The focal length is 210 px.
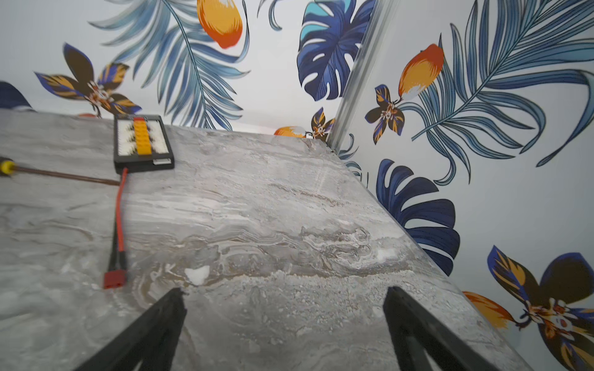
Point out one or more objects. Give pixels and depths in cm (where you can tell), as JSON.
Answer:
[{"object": "table", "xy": [290, 209], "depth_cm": 30.8}, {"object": "black-framed abacus", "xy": [143, 141], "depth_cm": 30.9}, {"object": "red cable", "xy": [119, 218]}]

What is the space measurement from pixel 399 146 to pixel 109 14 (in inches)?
21.62

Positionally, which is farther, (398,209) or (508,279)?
(398,209)

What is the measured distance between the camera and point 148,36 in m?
0.381

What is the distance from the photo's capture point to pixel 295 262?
234 mm

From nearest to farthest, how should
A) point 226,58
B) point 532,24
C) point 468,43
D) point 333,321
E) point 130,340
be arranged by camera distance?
point 130,340 → point 333,321 → point 532,24 → point 468,43 → point 226,58

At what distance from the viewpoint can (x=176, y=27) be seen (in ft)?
1.267

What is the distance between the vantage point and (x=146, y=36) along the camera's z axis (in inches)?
14.98

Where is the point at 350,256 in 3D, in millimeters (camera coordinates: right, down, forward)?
(80, 89, 263)

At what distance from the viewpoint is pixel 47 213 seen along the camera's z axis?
0.206 meters

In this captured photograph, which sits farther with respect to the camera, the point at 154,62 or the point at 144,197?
the point at 154,62

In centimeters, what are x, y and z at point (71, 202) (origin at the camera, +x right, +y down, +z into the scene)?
(-23.1, 2.1, 22.3)

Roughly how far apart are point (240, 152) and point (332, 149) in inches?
9.53

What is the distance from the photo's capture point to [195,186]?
29.6cm

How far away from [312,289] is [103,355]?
0.181 metres

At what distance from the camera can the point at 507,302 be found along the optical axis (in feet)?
0.835

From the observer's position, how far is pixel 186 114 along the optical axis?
0.471 metres

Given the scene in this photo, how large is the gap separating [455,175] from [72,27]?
648mm
